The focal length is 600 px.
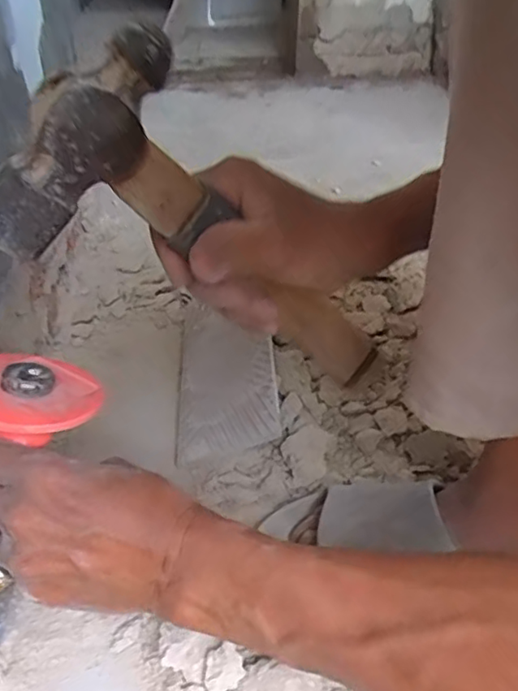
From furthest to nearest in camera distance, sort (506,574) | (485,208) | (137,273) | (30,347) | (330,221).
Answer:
1. (137,273)
2. (30,347)
3. (330,221)
4. (485,208)
5. (506,574)

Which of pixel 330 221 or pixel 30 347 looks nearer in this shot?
pixel 330 221

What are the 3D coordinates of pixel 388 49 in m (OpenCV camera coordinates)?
(0.324, -0.739, 1.530)

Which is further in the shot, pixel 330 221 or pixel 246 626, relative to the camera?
pixel 330 221

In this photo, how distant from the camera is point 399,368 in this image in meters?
0.61

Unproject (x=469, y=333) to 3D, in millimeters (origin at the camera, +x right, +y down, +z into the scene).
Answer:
(103, -6, 295)

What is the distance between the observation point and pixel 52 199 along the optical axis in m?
0.25

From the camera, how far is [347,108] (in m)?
1.37

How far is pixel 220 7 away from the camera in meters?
2.21

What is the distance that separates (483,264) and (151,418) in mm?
406

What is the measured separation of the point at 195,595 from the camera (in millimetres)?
279

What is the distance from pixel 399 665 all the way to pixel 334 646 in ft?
0.09

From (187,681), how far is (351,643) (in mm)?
180

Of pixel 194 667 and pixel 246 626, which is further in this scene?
pixel 194 667

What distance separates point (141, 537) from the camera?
0.950ft

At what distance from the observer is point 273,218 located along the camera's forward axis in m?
0.31

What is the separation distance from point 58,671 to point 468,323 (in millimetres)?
329

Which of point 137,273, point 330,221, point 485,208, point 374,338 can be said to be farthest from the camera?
point 137,273

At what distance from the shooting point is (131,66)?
0.800 ft

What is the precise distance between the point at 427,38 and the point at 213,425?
1382mm

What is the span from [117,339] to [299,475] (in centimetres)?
26.8

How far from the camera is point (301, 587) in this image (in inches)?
9.87

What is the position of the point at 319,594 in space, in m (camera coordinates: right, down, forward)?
(0.025, 0.103, 0.246)
